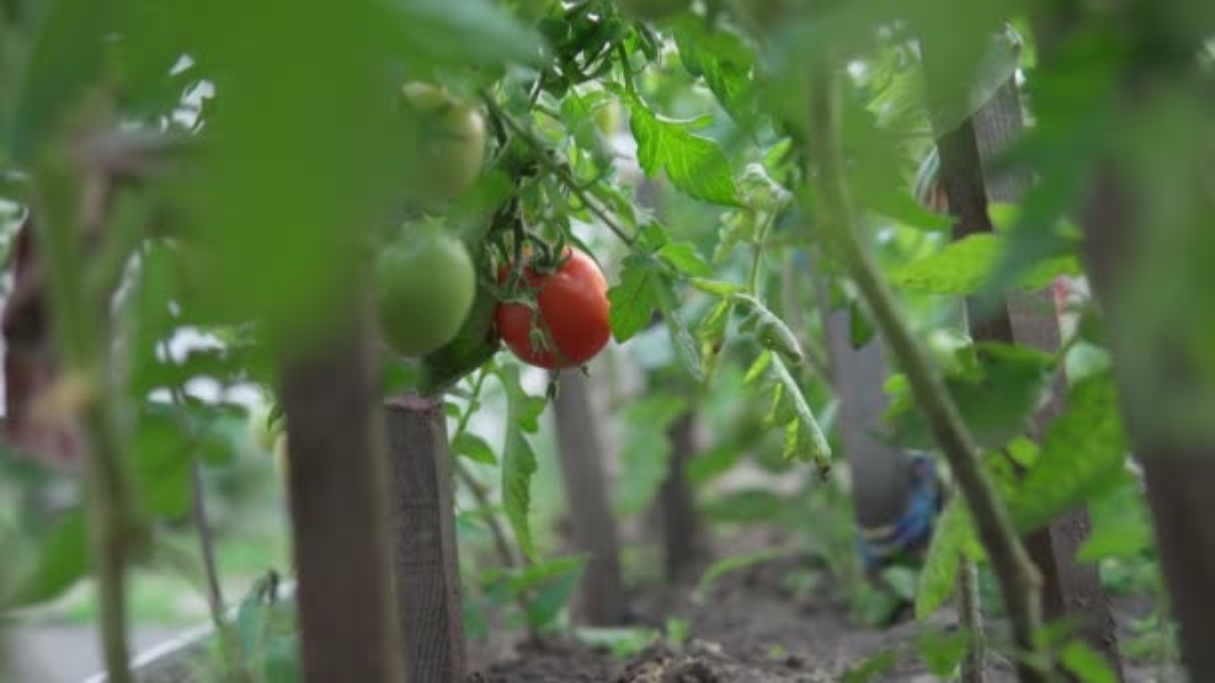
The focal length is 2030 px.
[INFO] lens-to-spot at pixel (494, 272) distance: 106.6 cm
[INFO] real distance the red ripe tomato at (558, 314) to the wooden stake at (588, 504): 117.3 cm
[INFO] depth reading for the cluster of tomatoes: 92.4 cm
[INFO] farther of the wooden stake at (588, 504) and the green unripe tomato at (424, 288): The wooden stake
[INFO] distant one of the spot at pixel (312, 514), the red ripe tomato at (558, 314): The red ripe tomato at (558, 314)
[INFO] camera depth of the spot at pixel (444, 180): 94.2 cm
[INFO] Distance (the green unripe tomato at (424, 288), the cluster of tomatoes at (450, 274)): 1.5 cm
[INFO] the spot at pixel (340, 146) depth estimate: 65.6 cm
